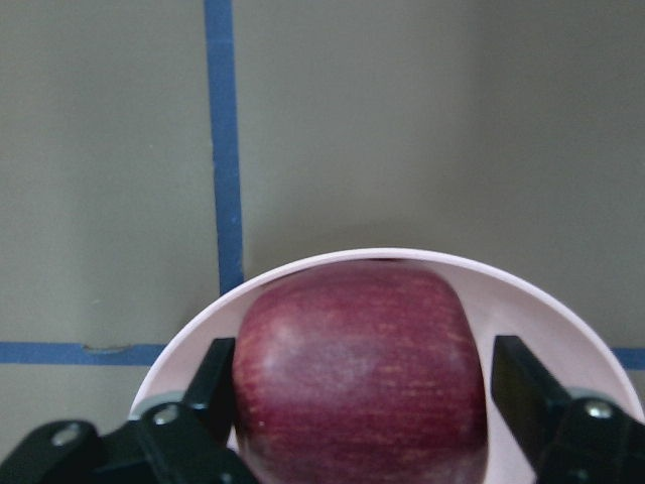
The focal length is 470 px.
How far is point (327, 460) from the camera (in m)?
0.117
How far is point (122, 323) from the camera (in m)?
0.193
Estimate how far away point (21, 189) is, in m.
0.181
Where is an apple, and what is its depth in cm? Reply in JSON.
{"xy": [359, 382], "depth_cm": 11.6}
